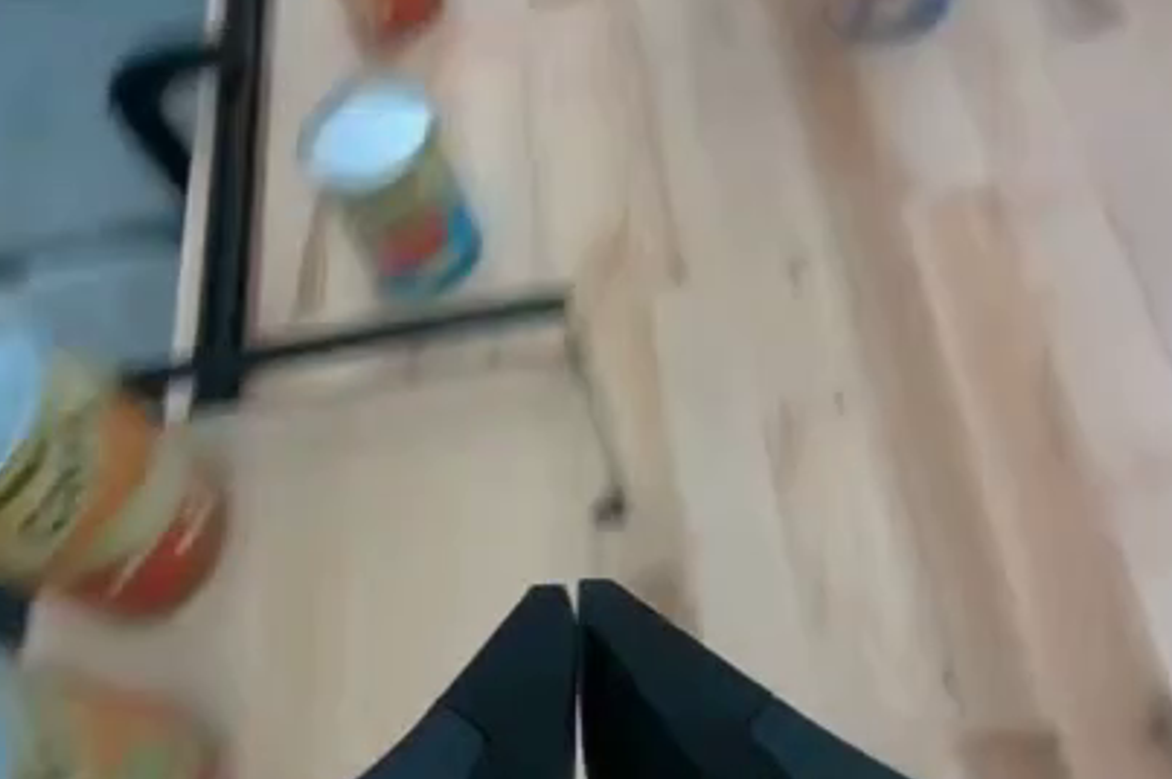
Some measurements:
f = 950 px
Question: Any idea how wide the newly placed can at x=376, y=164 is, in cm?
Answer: ~5.8 cm

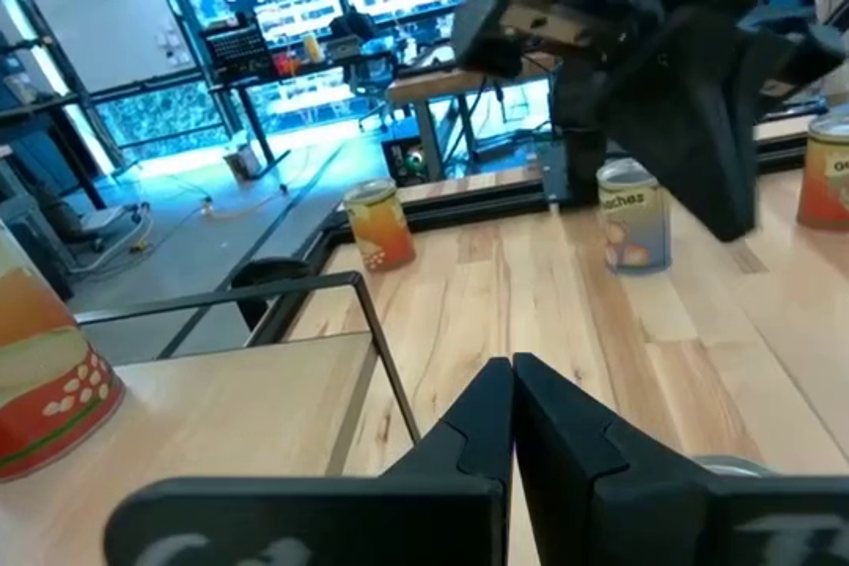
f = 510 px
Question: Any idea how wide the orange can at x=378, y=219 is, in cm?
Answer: ~6.3 cm

